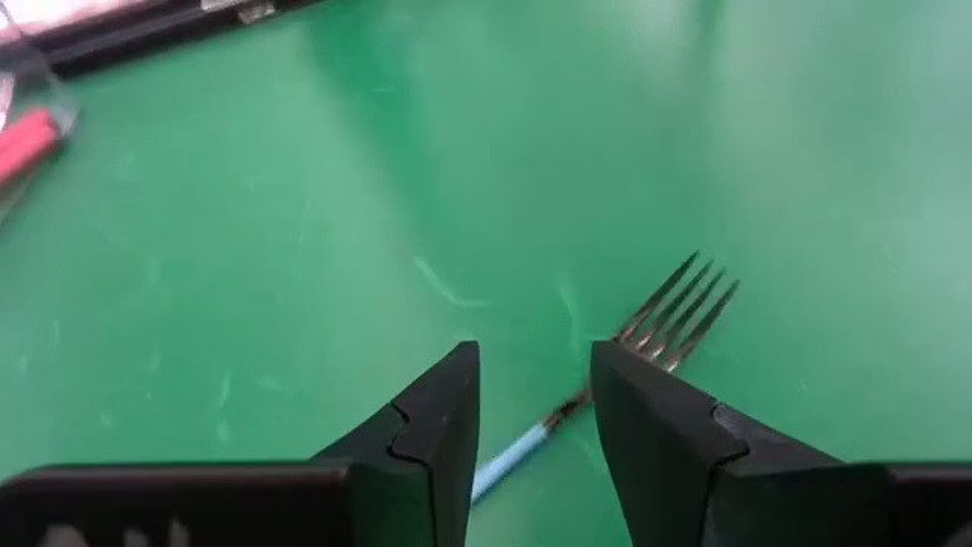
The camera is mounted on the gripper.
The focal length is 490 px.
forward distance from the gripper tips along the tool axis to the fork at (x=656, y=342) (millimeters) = 54
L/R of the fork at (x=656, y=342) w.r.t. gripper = right
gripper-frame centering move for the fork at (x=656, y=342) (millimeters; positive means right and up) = [47, -23]
